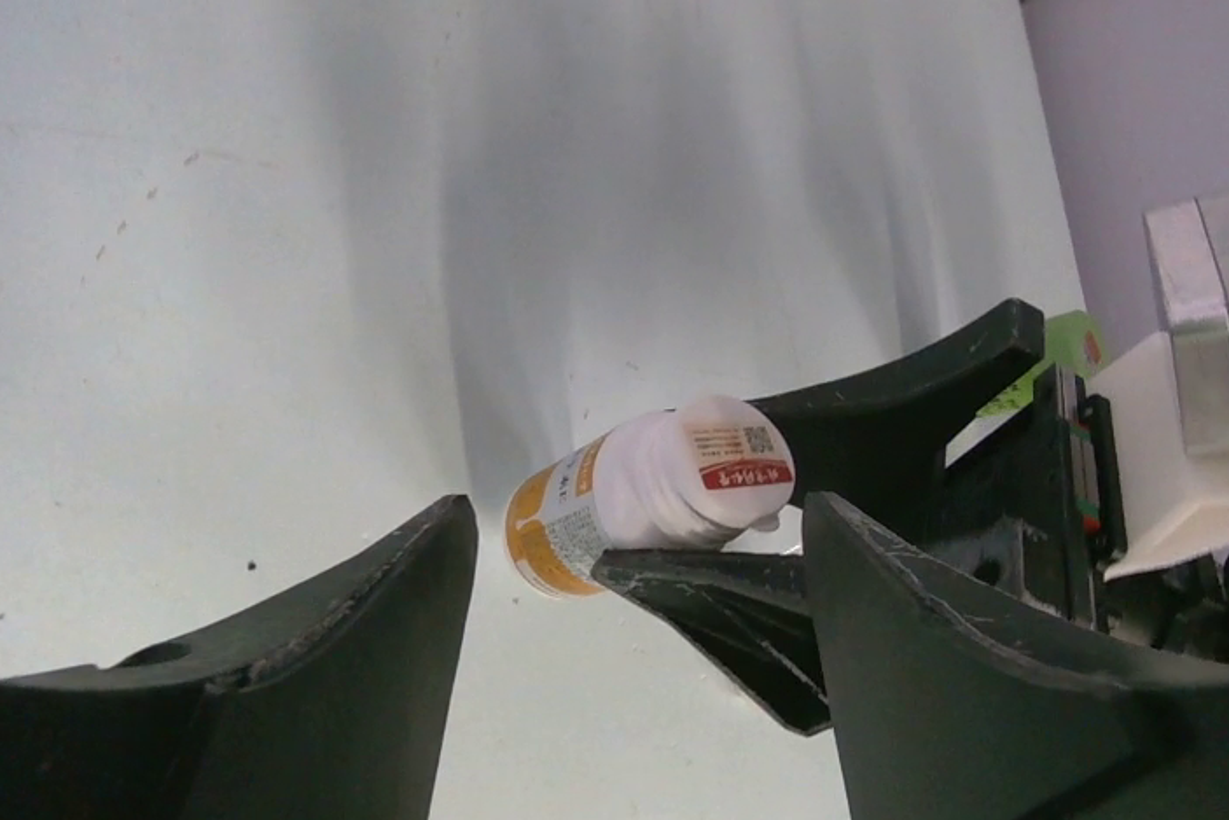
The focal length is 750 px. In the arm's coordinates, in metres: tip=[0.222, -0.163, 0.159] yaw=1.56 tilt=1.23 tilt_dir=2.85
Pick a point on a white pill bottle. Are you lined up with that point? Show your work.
White pill bottle: at (679, 481)
Where the gripper would land if lowered vertically: (380, 565)
Error right in the image ≈ 0.039 m
Error up in the image ≈ 0.015 m
Image right, in the arm's axes = (cos(yaw), sin(yaw)) = (cos(1.56), sin(1.56)) = (0.011, 1.000)
Image up, in the arm's axes = (-sin(yaw), cos(yaw)) = (-1.000, 0.011)
Move = error right × image right + error up × image up = 0.039 × (0.011, 1.000) + 0.015 × (-1.000, 0.011) = (-0.015, 0.039) m
Goal = tip + move = (0.222, -0.163) + (-0.015, 0.039) = (0.207, -0.124) m
Distance to move = √((-0.015)² + 0.039²) = 0.042 m
Lined up (within 0.02 m)? 0.042 ≥ 0.02, so no
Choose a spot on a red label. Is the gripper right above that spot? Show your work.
Red label: at (745, 472)
Where the gripper would land if lowered vertically: (380, 565)
Error right in the image ≈ 0.054 m
Error up in the image ≈ 0.019 m
Image right, in the arm's axes = (cos(yaw), sin(yaw)) = (cos(1.56), sin(1.56)) = (0.011, 1.000)
Image up, in the arm's axes = (-sin(yaw), cos(yaw)) = (-1.000, 0.011)
Move = error right × image right + error up × image up = 0.054 × (0.011, 1.000) + 0.019 × (-1.000, 0.011) = (-0.018, 0.054) m
Goal = tip + move = (0.222, -0.163) + (-0.018, 0.054) = (0.204, -0.109) m
Distance to move = √((-0.018)² + 0.054²) = 0.057 m
Lined up (within 0.02 m)? 0.057 ≥ 0.02, so no
